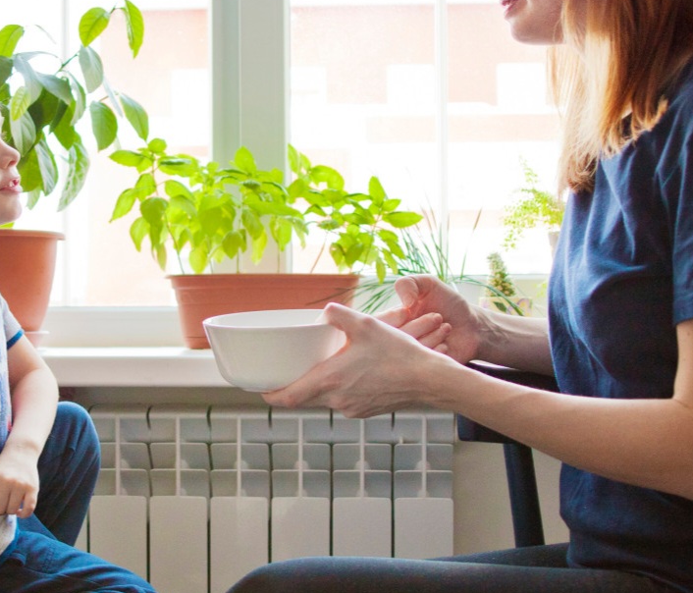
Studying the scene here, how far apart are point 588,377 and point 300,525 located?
0.74 m

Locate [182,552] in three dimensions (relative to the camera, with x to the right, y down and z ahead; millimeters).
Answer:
(-281, 437, 1538)

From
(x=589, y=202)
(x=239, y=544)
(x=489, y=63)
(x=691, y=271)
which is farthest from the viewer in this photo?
(x=489, y=63)

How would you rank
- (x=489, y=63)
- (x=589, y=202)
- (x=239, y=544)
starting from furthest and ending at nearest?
(x=489, y=63) > (x=239, y=544) > (x=589, y=202)

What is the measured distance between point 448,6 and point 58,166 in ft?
2.84

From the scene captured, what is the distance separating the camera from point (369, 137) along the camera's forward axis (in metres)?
1.87

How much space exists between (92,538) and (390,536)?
51 cm

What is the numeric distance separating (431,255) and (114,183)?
0.72 meters

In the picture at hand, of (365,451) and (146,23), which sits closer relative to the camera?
(365,451)

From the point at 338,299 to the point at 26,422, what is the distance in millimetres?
642

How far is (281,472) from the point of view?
5.10 feet

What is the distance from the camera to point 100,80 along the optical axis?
5.38 feet

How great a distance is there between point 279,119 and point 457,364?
112cm

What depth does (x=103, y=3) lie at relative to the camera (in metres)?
1.91

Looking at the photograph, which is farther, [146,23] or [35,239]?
[146,23]

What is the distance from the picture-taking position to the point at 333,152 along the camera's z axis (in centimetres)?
187

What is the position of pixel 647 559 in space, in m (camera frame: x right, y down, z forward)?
(0.26, 0.23, 0.79)

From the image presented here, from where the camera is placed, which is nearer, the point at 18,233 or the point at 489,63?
the point at 18,233

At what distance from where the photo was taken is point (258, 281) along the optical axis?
1.55 m

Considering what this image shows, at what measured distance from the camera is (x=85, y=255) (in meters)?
1.92

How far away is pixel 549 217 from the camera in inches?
67.9

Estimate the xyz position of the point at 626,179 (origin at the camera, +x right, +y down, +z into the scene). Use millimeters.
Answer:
(258, -108, 823)

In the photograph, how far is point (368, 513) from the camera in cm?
152
